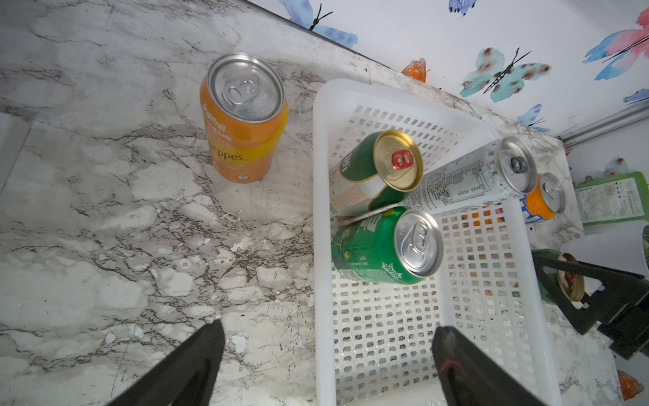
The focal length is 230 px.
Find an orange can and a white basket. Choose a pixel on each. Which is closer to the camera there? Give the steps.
Orange can: pixel (244, 107), depth ≈ 16.3 cm
White basket: pixel (377, 323), depth ≈ 29.2 cm
Compare the depths: 16.3 < 29.2
Answer: orange can
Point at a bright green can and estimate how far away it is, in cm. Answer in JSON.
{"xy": [388, 248], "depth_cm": 18.4}
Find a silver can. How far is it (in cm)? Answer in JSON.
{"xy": [492, 175], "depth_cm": 20.8}
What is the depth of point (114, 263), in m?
0.20
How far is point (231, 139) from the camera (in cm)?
17.2
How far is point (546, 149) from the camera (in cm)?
55.4
